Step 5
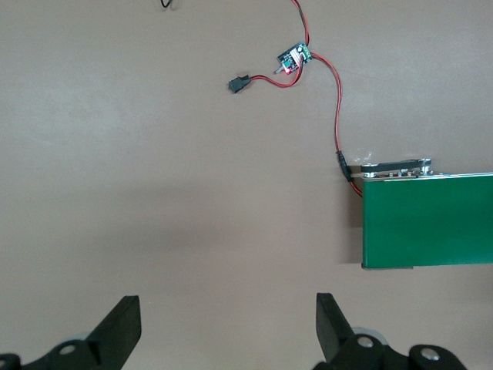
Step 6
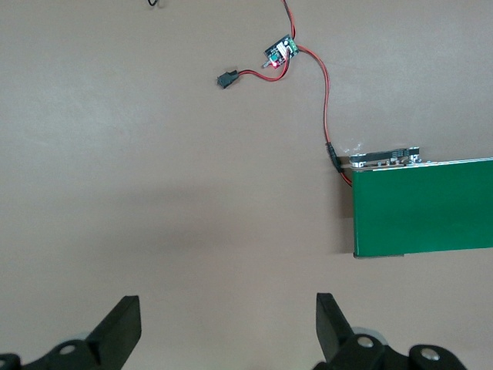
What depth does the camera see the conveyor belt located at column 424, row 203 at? 0.484m
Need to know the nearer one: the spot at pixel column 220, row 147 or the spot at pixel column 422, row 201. the spot at pixel column 422, row 201
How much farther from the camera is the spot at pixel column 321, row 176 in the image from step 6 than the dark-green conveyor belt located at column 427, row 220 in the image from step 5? 0.078m
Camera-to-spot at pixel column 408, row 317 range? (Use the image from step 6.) 0.600m
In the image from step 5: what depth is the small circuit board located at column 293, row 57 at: 0.506m
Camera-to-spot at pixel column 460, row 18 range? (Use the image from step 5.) 0.487m
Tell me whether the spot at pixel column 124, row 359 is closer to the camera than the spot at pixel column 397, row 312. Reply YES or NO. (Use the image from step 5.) YES
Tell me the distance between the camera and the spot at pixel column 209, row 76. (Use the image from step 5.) 0.529m
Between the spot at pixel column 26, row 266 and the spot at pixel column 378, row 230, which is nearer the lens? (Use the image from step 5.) the spot at pixel column 378, row 230
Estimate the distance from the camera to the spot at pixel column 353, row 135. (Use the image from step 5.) 0.532m
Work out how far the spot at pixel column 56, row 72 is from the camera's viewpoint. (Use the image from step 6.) 0.551m
